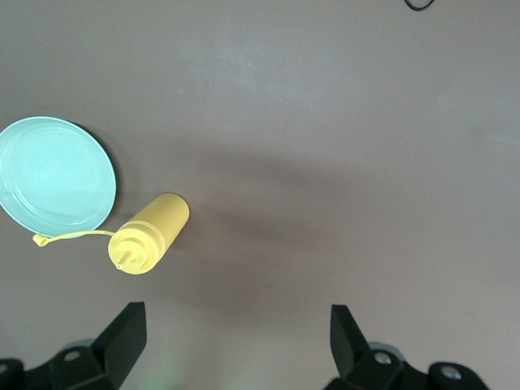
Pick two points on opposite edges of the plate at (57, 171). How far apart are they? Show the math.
Physical span: about 19.4 cm
Opposite edges: (58, 119), (58, 235)
Span in pixels = 235 - 119 = 116 px
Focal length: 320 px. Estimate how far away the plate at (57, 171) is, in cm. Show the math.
Distance = focal length * physical span / span in pixels = 320 * 19.4 / 116 = 53.5 cm
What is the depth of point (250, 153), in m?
0.510
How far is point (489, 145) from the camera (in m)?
0.508
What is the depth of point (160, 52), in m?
0.470
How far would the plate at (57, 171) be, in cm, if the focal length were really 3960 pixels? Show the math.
Distance = focal length * physical span / span in pixels = 3960 * 19.4 / 116 = 662.3 cm
